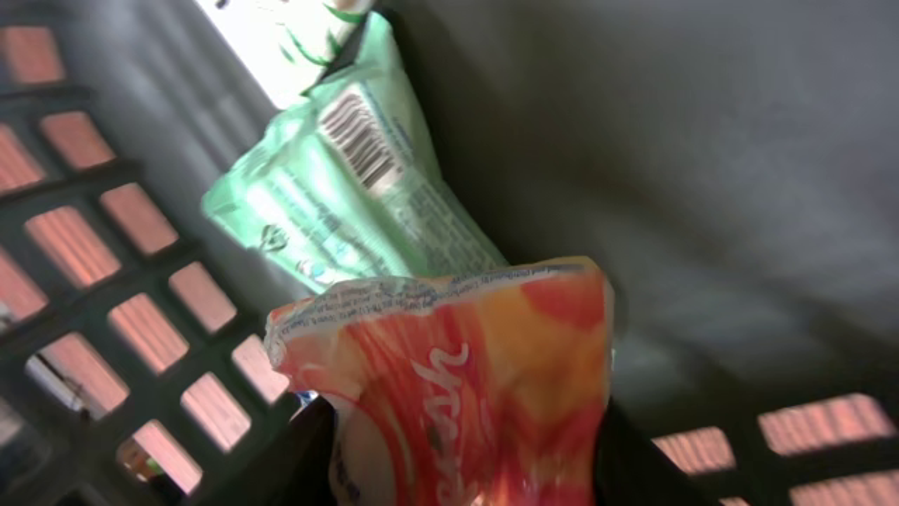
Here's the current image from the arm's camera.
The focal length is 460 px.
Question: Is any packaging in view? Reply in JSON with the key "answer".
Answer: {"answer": "yes"}

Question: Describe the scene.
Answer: A shiny red and orange packet is in the foreground, with a pale green packet behind it. They are in or over a dark container with a grid of openings in its sides, and part of a white item with green markings shows at the top.

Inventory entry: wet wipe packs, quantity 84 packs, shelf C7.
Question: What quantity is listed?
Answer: The listed quantity is 84 packs.

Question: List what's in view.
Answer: Red-orange packet, pale green packet, white item with green markings, dark slotted container

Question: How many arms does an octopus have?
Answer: An octopus has eight arms.

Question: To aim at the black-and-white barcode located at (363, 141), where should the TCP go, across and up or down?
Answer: left 2.4 centimeters, up 4.4 centimeters

